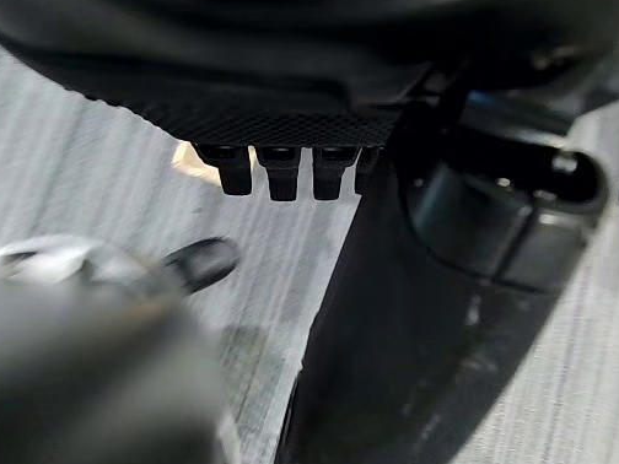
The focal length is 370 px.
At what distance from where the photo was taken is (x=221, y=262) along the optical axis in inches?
22.35

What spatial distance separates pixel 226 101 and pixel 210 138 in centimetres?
3.1

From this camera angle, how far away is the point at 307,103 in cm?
6.6

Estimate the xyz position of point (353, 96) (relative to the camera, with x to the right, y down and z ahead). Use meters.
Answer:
(0.007, -0.022, 0.061)

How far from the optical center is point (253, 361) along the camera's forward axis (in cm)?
59.2

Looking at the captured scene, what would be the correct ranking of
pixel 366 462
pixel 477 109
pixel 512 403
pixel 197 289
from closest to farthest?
pixel 477 109
pixel 366 462
pixel 197 289
pixel 512 403

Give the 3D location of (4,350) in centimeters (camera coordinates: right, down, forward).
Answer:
(-9.0, 3.5, 11.1)

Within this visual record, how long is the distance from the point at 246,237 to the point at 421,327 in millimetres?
566

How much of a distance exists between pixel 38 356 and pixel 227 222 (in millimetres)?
498

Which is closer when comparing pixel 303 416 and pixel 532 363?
pixel 303 416

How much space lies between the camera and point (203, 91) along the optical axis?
0.213ft

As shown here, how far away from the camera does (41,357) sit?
0.116m

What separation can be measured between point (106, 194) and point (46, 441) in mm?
563

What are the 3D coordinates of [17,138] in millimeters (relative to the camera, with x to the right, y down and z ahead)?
(-424, -136, 559)

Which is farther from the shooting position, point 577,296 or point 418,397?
point 577,296

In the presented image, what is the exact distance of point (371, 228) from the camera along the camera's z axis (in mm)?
62

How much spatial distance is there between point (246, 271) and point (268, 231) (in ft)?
0.249

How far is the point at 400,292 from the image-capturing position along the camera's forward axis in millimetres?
60

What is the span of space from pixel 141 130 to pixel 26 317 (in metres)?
0.528

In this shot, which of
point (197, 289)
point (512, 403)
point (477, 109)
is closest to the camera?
point (477, 109)

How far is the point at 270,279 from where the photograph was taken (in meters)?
0.613

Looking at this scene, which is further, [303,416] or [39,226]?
[39,226]

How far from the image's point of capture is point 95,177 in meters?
0.574
